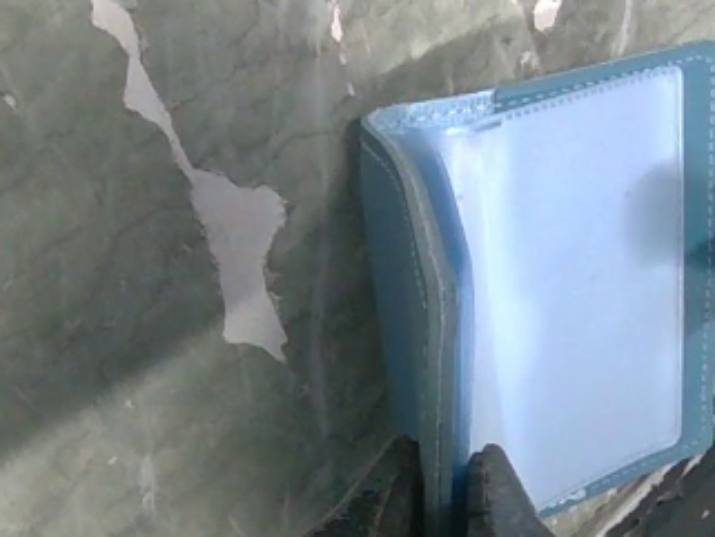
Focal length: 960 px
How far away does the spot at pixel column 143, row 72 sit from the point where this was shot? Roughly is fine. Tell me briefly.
About 16 cm from the camera.
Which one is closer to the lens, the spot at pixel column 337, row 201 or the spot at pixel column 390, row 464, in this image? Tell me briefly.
The spot at pixel column 390, row 464, I think.
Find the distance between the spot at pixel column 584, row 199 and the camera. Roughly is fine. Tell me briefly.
Looks like 19 cm.
